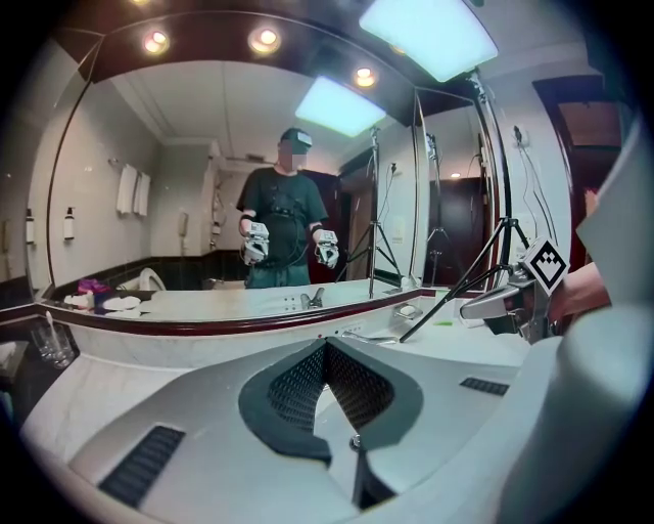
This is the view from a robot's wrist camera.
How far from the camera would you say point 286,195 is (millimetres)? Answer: 839 millimetres
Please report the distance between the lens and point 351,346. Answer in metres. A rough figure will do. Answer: 0.09 metres
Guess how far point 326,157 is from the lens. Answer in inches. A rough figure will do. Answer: 66 inches
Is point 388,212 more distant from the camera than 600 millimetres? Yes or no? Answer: Yes
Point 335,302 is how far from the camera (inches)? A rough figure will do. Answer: 29 inches
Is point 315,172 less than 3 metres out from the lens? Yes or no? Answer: Yes
